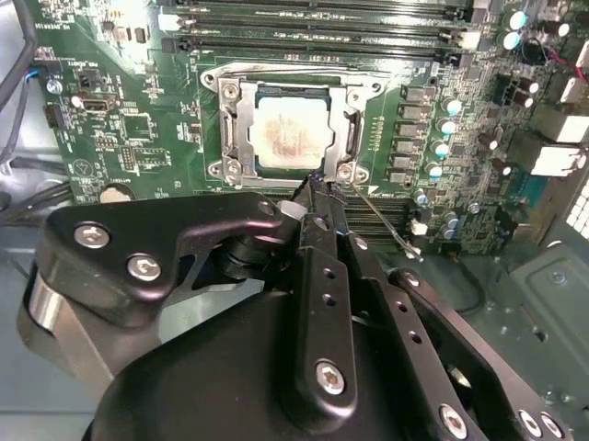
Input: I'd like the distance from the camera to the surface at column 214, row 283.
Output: 10.3 cm
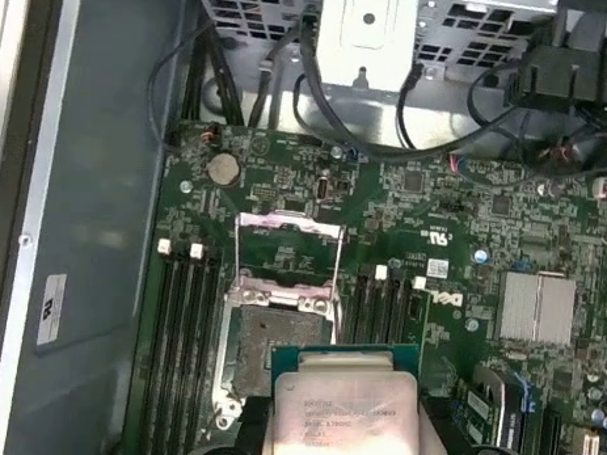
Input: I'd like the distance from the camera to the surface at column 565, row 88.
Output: 26.0 cm
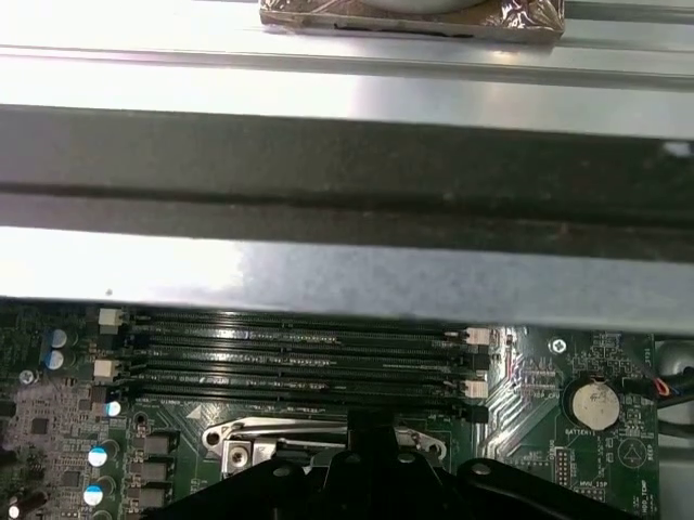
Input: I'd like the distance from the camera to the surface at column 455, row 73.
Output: 22.8 cm
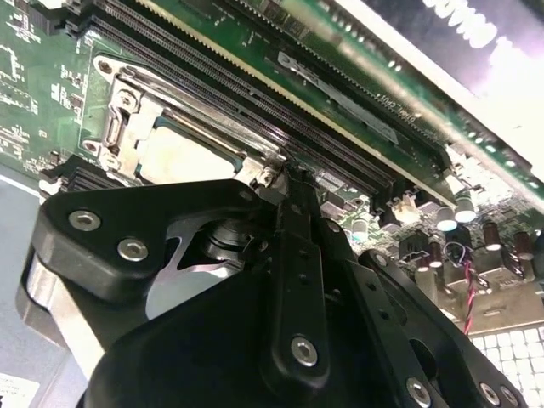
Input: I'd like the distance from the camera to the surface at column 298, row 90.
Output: 9.1 cm
